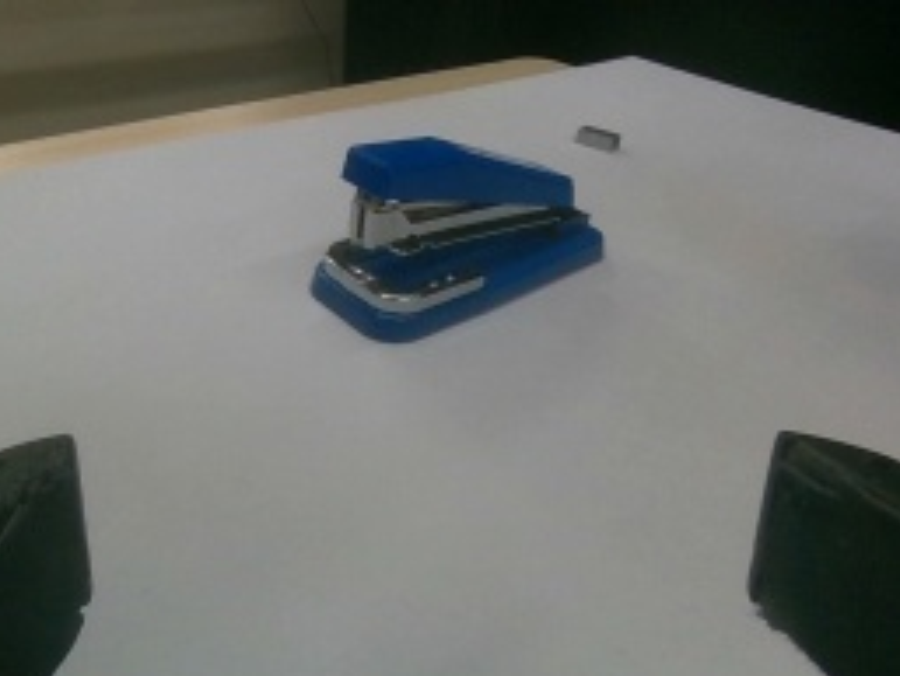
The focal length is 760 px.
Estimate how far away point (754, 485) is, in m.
0.23
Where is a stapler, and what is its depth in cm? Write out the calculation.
Location: (471, 232)
Edges: (440, 327), (488, 155)
Size in pixels = sqrt((488 - 440)**2 + (327 - 155)**2) = 179 px
Real size ~ 6.7 cm
Distance from the camera = focal length * real size / size in pixels = 760 * 6.7 / 179 = 28.4 cm
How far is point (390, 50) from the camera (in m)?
1.43
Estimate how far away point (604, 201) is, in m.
0.40
